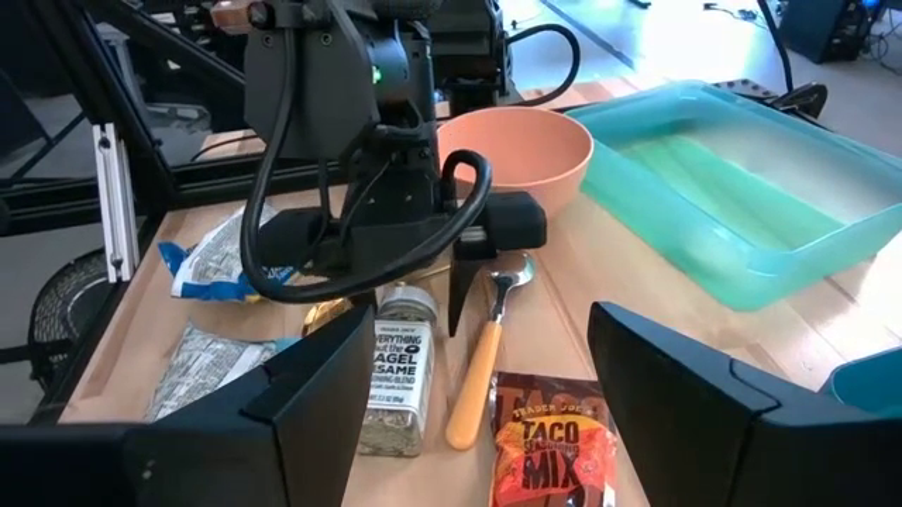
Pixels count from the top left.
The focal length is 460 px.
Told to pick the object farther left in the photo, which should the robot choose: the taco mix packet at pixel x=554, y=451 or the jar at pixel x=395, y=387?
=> the jar
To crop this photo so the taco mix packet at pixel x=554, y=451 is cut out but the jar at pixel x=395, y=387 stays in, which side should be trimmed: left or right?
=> right
